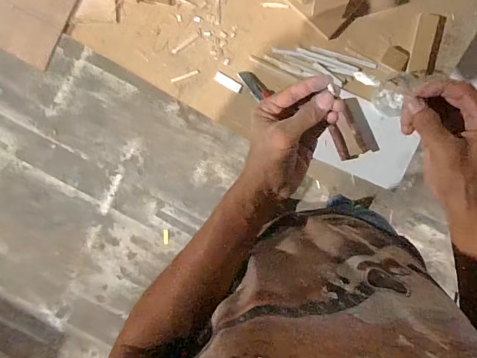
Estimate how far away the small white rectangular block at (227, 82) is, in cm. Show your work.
Endpoints: (214, 76), (241, 89)
True size ≈ 5.3 cm
Apparent size = √((241 - 214)² + (89 - 76)²) = 30 px
Focal length ≈ 370 px
Depth = focal length · true size / apparent size = 370 · 5.3 / 30 = 65.4 cm
